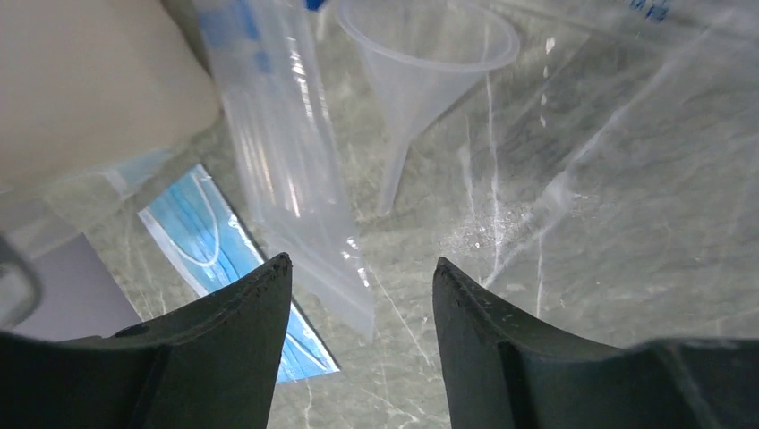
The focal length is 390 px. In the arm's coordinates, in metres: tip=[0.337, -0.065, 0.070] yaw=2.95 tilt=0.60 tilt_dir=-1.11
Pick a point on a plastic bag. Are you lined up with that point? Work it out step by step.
Plastic bag: pixel (257, 31)
Going straight down, the gripper lands at: (413, 206)
Gap right in the image ≈ -0.085 m
Gap up in the image ≈ 0.083 m
Image right, in the arm's axes = (cos(yaw), sin(yaw)) = (cos(2.95), sin(2.95)) = (-0.982, 0.190)
Image up, in the arm's axes = (-sin(yaw), cos(yaw)) = (-0.190, -0.982)
Move = gap right × image right + gap up × image up = -0.085 × (-0.982, 0.190) + 0.083 × (-0.190, -0.982) = (0.068, -0.098) m
New position = tip + move = (0.337, -0.065) + (0.068, -0.098) = (0.405, -0.163) m
Length of the move = √(0.068² + (-0.098)²) = 0.119 m
Lined up (within 0.02 m)? 0.119 ≥ 0.02, so no
